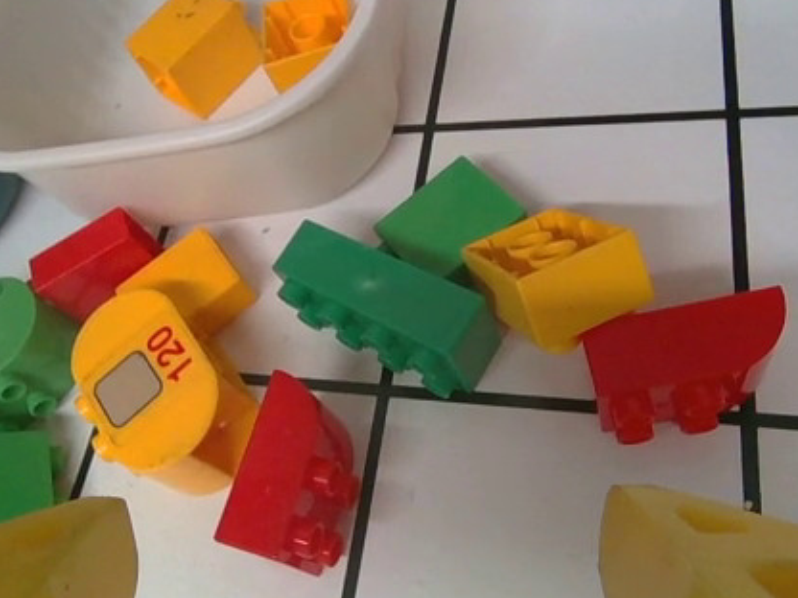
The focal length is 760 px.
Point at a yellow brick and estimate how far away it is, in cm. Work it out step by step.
Position in the image: (559, 275)
Endpoints: (495, 309), (636, 239)
Apparent size = √((636 - 495)² + (309 - 239)²) = 157 px
Actual size ≈ 4.1 cm
Distance from the camera = focal length · actual size / apparent size = 760 · 4.1 / 157 = 19.8 cm
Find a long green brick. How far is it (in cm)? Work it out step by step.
Position in the image: (430, 324)
Endpoints: (285, 252), (490, 361)
Apparent size = √((490 - 285)² + (361 - 252)²) = 232 px
Actual size ≈ 6.8 cm
Distance from the camera = focal length · actual size / apparent size = 760 · 6.8 / 232 = 22.3 cm
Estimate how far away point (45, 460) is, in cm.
24.3
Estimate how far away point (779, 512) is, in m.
0.183
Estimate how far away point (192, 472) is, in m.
0.218
